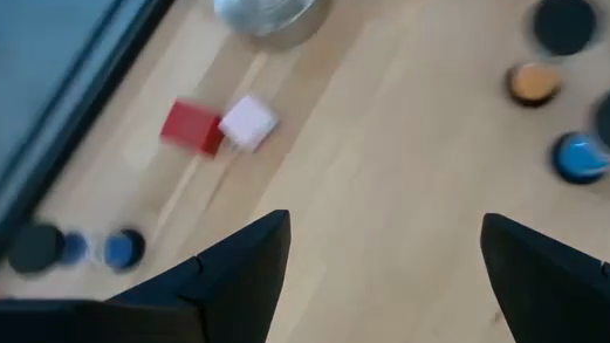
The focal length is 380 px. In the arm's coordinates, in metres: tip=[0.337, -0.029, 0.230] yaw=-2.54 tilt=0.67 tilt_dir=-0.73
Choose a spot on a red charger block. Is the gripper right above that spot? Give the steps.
Red charger block: pixel (190, 130)
Spot straight below the gripper: (412, 261)
Gap right in the picture ≈ -0.216 m
Gap up in the picture ≈ 0.130 m
Picture right, in the arm's axes = (cos(yaw), sin(yaw)) = (cos(-2.54), sin(-2.54)) = (-0.824, -0.566)
Picture up, in the arm's axes = (-sin(yaw), cos(yaw)) = (0.566, -0.824)
Move = gap right * picture right + gap up * picture up = -0.216 * (-0.824, -0.566) + 0.130 * (0.566, -0.824) = (0.252, 0.015) m
Target = tip + move = (0.337, -0.029) + (0.252, 0.015) = (0.589, -0.014) m
Distance to move = sqrt(0.252^2 + 0.015^2) = 0.252 m
Lined up (within 0.02 m)? 0.252 >= 0.02, so no
